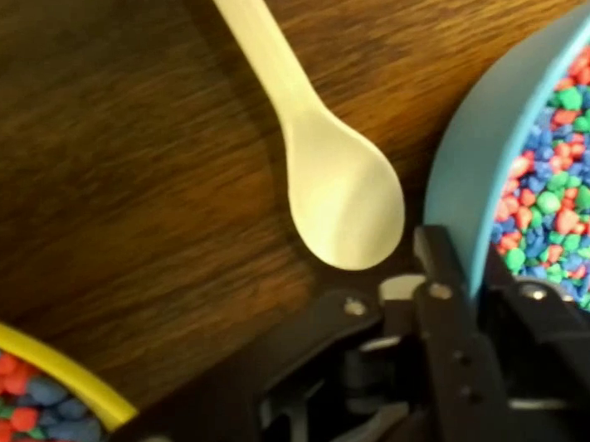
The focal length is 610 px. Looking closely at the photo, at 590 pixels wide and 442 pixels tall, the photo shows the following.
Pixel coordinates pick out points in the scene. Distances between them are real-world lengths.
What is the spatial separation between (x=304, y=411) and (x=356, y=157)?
9.4 cm

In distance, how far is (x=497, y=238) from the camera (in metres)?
0.205

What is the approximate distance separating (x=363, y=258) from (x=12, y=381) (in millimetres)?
106

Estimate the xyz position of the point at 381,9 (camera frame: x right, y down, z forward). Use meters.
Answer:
(0.027, -0.066, 0.185)

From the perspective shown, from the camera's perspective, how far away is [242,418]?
0.301ft

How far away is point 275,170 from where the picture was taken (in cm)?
18.8

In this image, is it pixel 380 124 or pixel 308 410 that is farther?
pixel 380 124

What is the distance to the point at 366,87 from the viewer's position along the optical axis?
19.1 cm

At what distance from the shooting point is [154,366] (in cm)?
19.1

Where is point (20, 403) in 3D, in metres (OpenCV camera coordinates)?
(-0.057, 0.038, 0.134)

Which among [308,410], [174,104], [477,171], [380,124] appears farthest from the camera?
[380,124]

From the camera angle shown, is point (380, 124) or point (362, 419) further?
point (380, 124)

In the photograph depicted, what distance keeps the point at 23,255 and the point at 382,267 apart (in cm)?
11.0

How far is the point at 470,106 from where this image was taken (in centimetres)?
17.9

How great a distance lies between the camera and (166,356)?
0.192m

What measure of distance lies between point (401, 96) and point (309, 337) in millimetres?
110

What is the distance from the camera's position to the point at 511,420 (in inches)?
3.17

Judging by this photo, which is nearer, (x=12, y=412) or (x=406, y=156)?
(x=12, y=412)

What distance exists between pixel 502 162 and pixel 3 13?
0.412 feet

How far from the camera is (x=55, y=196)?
0.553ft

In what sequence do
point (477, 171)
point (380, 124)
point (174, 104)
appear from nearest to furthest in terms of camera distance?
point (477, 171), point (174, 104), point (380, 124)

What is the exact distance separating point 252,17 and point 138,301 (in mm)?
88

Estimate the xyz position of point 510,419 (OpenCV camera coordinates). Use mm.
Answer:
(29, 27, 81)
